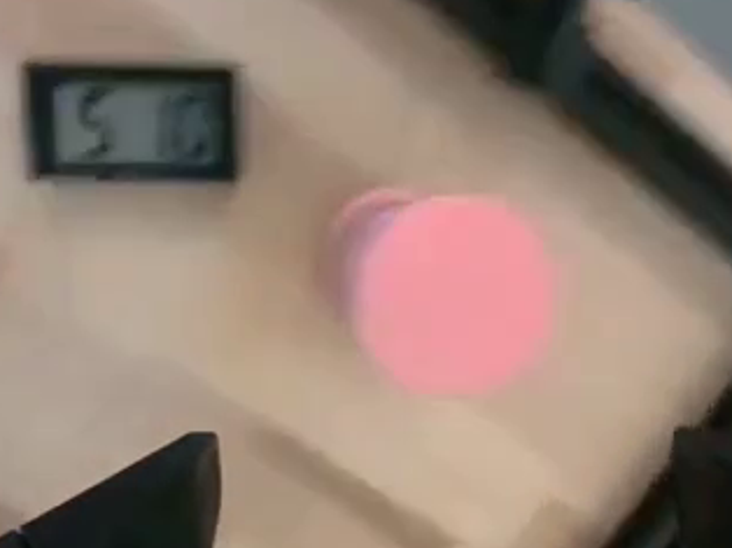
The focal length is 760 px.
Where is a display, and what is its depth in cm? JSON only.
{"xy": [134, 120], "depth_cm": 22.8}
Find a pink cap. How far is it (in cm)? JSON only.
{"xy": [446, 287], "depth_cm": 16.2}
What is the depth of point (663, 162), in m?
0.247
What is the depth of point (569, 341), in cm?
27.1
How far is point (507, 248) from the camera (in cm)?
16.2
